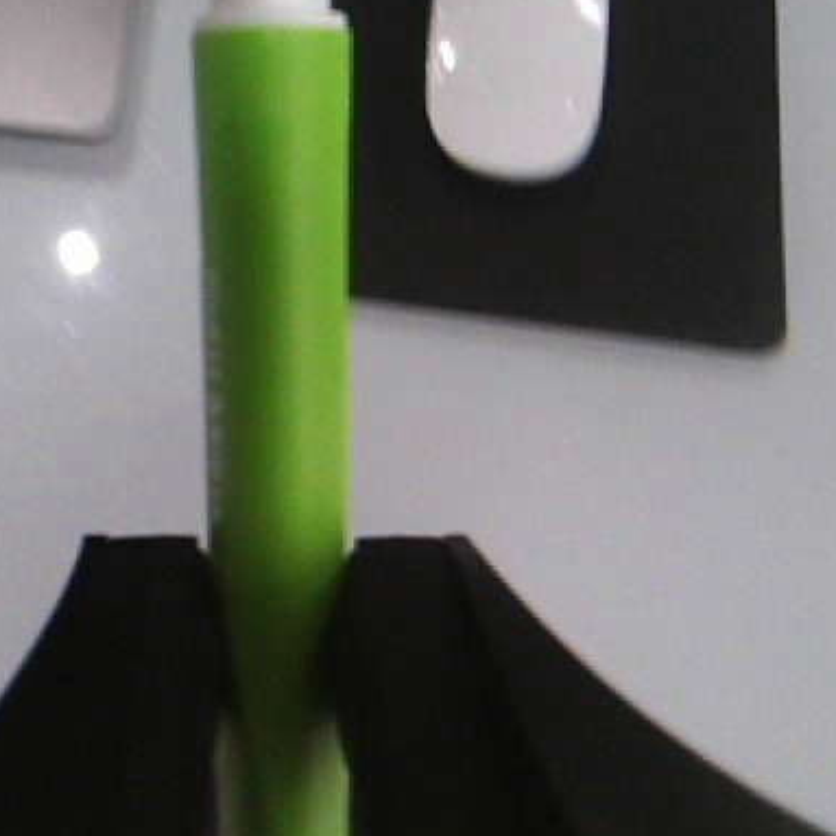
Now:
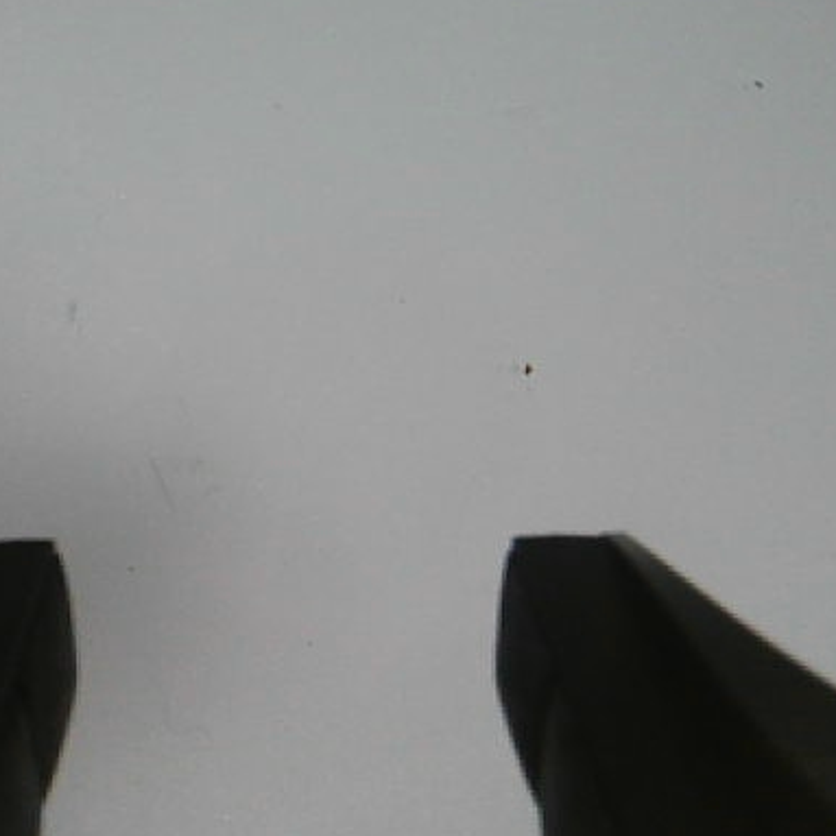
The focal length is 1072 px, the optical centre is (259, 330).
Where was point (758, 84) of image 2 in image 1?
out of view
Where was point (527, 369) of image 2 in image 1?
out of view
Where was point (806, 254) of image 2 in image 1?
out of view
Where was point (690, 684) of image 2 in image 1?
on the gripper
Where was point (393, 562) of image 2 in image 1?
out of view
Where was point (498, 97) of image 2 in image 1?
out of view
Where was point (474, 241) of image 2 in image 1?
out of view
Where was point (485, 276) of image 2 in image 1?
out of view
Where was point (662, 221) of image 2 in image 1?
out of view
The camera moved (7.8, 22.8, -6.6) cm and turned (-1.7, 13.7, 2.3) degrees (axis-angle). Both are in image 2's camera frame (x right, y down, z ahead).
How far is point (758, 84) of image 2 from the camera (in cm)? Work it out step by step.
Same point in image 1: out of view, so can't triangulate
Estimated depth ≈ 42.6 cm
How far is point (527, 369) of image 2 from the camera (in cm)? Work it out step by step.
Same point in image 1: out of view, so can't triangulate
Estimated depth ≈ 36.1 cm
